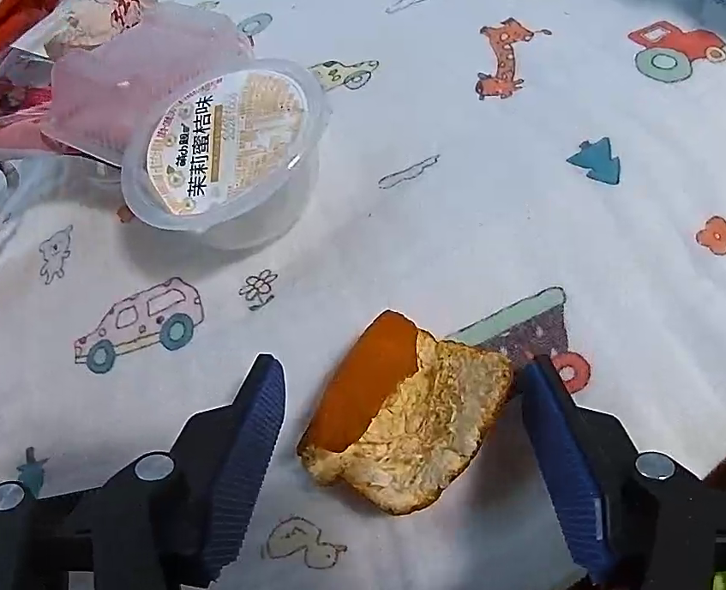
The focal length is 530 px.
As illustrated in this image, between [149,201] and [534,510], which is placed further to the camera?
[149,201]

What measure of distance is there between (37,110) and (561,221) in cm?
21.0

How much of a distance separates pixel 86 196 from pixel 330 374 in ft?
0.493

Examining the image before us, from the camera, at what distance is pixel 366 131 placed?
183mm

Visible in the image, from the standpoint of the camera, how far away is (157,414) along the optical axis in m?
0.150

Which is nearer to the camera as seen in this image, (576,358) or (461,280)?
(576,358)

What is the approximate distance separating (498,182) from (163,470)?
124 millimetres

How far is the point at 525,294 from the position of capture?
136mm

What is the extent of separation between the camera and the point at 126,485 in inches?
2.93

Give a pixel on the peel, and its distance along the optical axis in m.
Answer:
(409, 421), 0.115 m

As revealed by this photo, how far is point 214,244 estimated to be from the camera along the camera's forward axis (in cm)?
16.1

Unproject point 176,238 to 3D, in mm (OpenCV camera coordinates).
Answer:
(-68, -19, 184)

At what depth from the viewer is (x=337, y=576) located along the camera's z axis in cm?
11.5

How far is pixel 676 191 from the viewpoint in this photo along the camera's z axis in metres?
0.134

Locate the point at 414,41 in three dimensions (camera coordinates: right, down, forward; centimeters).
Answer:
(2.1, -10.5, 20.2)

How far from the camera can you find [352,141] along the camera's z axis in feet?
0.599

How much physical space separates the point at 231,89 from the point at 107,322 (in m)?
0.092
